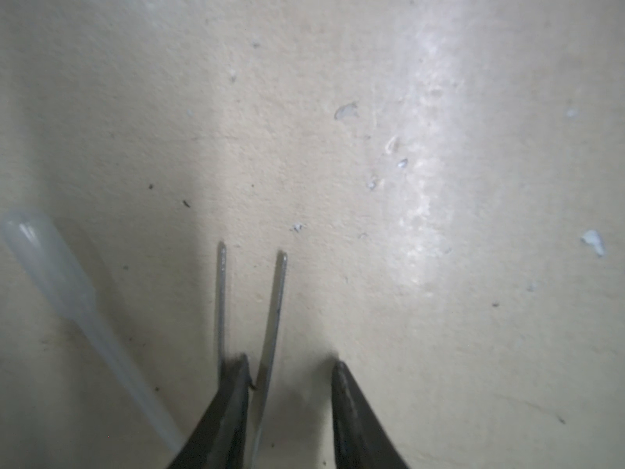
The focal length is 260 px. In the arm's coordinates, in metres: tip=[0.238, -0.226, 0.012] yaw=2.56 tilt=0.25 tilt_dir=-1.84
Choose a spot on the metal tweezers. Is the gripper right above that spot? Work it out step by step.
Metal tweezers: pixel (276, 309)
Spot straight below the gripper: (289, 372)
Error right in the image ≈ -0.005 m
Error up in the image ≈ 0.024 m
Image right, in the arm's axes = (cos(yaw), sin(yaw)) = (cos(2.56), sin(2.56)) = (-0.836, 0.549)
Image up, in the arm's axes = (-sin(yaw), cos(yaw)) = (-0.549, -0.836)
Move = error right × image right + error up × image up = -0.005 × (-0.836, 0.549) + 0.024 × (-0.549, -0.836) = (-0.009, -0.023) m
Goal = tip + move = (0.238, -0.226) + (-0.009, -0.023) = (0.229, -0.249) m
Length of the move = √((-0.009)² + (-0.023)²) = 0.025 m
Lined up (within 0.02 m)? 0.025 ≥ 0.02, so no
